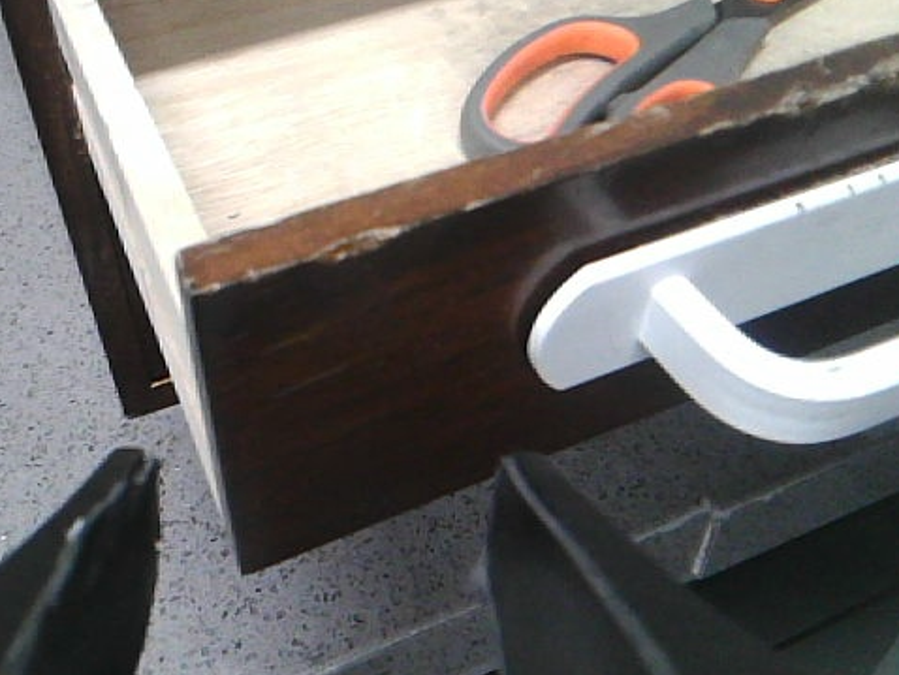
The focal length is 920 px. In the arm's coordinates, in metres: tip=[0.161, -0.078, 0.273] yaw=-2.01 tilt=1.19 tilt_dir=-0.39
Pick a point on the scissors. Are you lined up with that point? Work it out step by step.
Scissors: at (661, 34)
Where the gripper would land if lowered straight down: below the picture
Error right in the picture ~ 0.100 m
Error up in the picture ~ 0.193 m
Picture right, in the arm's axes = (cos(yaw), sin(yaw)) = (cos(-2.01), sin(-2.01)) = (-0.425, -0.905)
Picture up, in the arm's axes = (-sin(yaw), cos(yaw)) = (0.905, -0.425)
Move = error right * picture right + error up * picture up = 0.100 * (-0.425, -0.905) + 0.193 * (0.905, -0.425) = (0.132, -0.173) m
New position = tip + move = (0.161, -0.078) + (0.132, -0.173) = (0.293, -0.251) m
Length of the move = sqrt(0.132**2 + (-0.173)**2) = 0.218 m
Lined up (within 0.02 m)? 0.218 >= 0.02, so no
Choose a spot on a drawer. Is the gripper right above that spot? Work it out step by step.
Drawer: at (378, 345)
Where the gripper would land if lowered straight down: below the picture
Error right in the picture ~ 0.008 m
Error up in the picture ~ 0.032 m
Picture right, in the arm's axes = (cos(yaw), sin(yaw)) = (cos(-2.01), sin(-2.01)) = (-0.425, -0.905)
Picture up, in the arm's axes = (-sin(yaw), cos(yaw)) = (0.905, -0.425)
Move = error right * picture right + error up * picture up = 0.008 * (-0.425, -0.905) + 0.032 * (0.905, -0.425) = (0.026, -0.021) m
New position = tip + move = (0.161, -0.078) + (0.026, -0.021) = (0.187, -0.099) m
Length of the move = sqrt(0.026**2 + (-0.021)**2) = 0.033 m
Lined up (within 0.02 m)? 0.033 >= 0.02, so no
